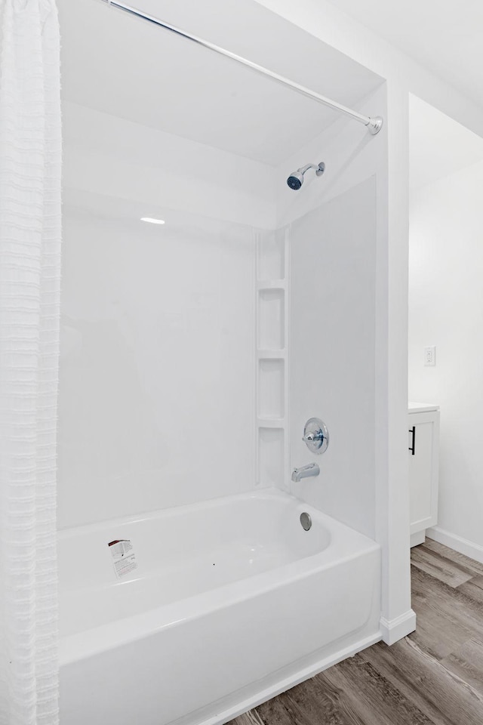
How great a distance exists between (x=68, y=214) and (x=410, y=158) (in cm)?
186

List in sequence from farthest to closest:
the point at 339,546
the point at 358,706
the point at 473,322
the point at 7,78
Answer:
1. the point at 473,322
2. the point at 339,546
3. the point at 358,706
4. the point at 7,78

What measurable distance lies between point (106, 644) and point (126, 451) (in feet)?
3.09

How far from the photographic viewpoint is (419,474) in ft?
7.63

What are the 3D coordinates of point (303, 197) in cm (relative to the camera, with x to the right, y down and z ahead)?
(33, -88, 213)

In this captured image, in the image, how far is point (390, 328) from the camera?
1.62m

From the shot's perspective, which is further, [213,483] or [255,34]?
[213,483]

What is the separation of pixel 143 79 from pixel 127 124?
29cm

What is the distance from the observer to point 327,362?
76.4 inches

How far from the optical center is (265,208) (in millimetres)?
2326

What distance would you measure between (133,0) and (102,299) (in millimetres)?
1085

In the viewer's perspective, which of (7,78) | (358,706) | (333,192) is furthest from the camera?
(333,192)

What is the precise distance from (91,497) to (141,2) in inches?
75.4

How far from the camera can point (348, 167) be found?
5.96 feet

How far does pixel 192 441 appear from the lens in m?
2.10

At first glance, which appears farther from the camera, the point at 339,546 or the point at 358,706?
the point at 339,546

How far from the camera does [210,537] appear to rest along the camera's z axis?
203cm

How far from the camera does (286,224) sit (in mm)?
2260

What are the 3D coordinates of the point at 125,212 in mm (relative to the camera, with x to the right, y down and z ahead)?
(-549, -709, 1896)

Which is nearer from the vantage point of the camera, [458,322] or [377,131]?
[377,131]

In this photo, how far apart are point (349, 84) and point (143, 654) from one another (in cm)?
216

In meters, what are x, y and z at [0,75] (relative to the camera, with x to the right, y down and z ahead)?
(-0.56, -0.66, 0.93)

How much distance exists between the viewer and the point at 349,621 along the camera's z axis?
4.96 feet
